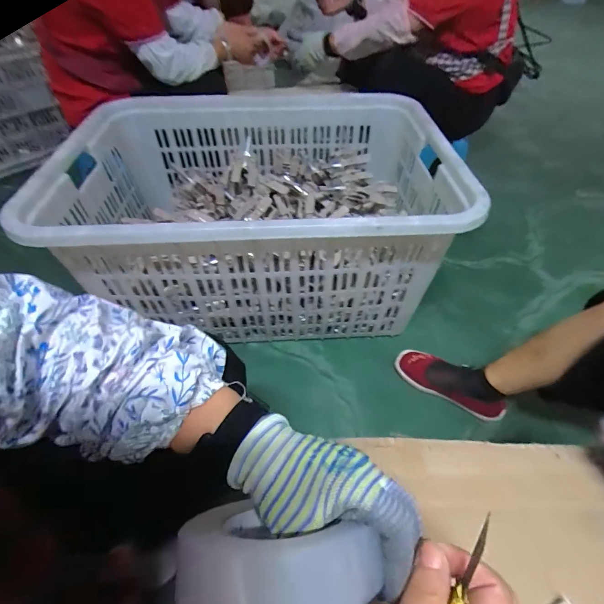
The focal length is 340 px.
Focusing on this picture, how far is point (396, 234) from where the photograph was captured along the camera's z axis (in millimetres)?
551

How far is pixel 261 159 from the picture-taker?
3.329 ft

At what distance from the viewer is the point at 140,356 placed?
27.3cm

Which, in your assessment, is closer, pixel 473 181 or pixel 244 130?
pixel 473 181

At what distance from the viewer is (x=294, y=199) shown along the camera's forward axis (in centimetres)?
92.3

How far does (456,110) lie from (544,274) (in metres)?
0.666

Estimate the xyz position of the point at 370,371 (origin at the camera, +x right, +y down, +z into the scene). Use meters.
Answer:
(0.162, 0.164, 0.800)

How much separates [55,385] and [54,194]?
60.6cm

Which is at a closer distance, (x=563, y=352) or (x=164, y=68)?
(x=563, y=352)

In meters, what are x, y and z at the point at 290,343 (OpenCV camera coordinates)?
(-0.028, 0.107, 0.883)

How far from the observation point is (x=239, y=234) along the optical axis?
1.783 ft

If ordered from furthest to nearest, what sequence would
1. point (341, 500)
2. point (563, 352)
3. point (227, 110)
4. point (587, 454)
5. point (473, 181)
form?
1. point (227, 110)
2. point (473, 181)
3. point (563, 352)
4. point (587, 454)
5. point (341, 500)

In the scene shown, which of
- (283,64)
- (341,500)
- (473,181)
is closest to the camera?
(341,500)

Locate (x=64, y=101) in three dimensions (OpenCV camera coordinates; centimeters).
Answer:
(-75.0, -63.4, 109.2)

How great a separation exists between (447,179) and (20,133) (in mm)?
1768

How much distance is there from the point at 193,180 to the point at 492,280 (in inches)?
36.10

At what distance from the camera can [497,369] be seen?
0.658 m

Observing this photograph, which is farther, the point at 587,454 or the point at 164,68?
the point at 164,68

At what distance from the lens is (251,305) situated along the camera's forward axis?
744mm

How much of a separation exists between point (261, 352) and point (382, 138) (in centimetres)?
68.1

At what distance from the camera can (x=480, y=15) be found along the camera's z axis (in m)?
0.962

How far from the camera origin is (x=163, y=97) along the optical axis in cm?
99.5

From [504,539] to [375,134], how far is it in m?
0.982
